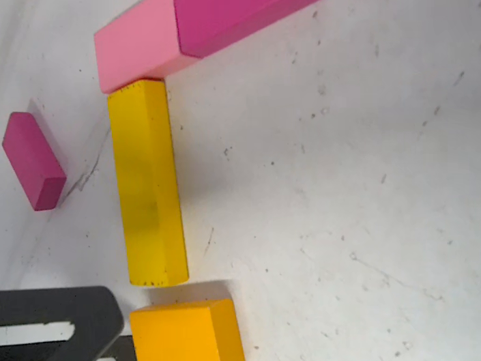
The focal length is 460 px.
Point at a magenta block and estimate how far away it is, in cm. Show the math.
Position in the image: (41, 175)
Edge pixels: (10, 114), (56, 206)
Apparent size = √((56 - 10)² + (206 - 114)²) = 103 px
Physical size ≈ 6.6 cm
Depth = focal length × physical size / apparent size = 460 × 6.6 / 103 = 29.5 cm
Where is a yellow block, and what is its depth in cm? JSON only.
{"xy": [136, 106], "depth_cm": 21.4}
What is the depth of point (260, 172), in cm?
18.7
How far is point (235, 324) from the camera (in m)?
0.201
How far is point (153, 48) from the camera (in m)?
0.202
